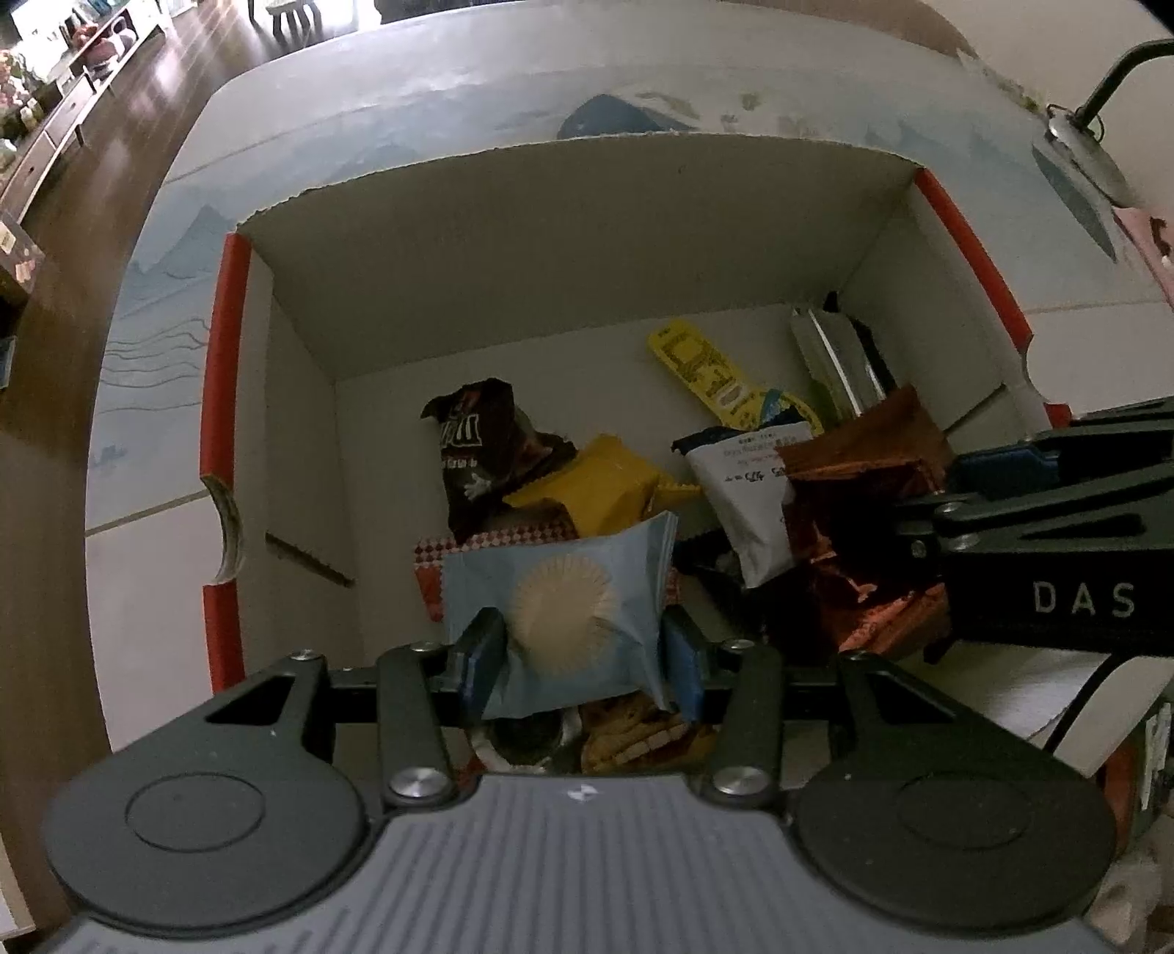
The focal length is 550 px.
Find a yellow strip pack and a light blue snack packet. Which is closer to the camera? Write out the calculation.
Yellow strip pack: pixel (705, 367), depth ~ 23.9 cm
Light blue snack packet: pixel (566, 616), depth ~ 14.1 cm
Compare the depths: 14.1 < 23.9
Closer: light blue snack packet
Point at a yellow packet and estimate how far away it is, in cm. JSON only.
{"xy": [610, 484], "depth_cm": 19.9}
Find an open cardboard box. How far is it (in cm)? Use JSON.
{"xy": [588, 242], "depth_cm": 20.0}
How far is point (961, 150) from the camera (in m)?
0.36
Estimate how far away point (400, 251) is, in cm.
18.0
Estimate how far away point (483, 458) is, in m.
0.20
